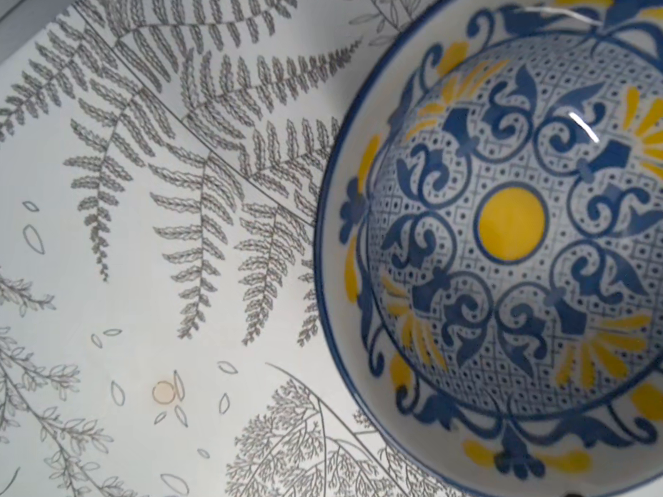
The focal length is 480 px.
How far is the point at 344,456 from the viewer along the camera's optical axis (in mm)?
174

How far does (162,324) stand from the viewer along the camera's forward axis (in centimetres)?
15.9

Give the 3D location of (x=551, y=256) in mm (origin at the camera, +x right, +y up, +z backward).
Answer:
(73, -3, -155)

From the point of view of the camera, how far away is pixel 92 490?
0.17 meters

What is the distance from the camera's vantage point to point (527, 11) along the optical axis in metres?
0.10

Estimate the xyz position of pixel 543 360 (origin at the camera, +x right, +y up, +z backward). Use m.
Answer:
(0.068, -0.034, -0.150)

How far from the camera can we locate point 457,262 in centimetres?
15.4

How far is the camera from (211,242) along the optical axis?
0.15m

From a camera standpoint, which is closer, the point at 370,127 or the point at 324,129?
the point at 370,127

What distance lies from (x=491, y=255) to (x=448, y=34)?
0.08m

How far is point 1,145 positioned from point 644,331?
0.643ft

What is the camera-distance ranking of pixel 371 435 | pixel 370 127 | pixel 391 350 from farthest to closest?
pixel 371 435
pixel 391 350
pixel 370 127

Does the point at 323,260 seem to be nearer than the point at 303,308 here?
Yes

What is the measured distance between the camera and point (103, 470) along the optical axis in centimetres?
16.8

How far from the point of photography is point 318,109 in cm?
15.0

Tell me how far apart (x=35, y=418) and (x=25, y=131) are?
85 mm

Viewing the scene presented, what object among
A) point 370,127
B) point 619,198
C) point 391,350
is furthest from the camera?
point 619,198

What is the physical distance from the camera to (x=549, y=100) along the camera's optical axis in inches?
5.50

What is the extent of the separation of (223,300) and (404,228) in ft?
0.20

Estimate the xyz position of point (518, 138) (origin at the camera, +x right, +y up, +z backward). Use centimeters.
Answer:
(5.9, 3.2, -14.6)

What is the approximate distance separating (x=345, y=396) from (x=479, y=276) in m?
0.06

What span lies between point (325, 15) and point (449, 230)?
7.2cm
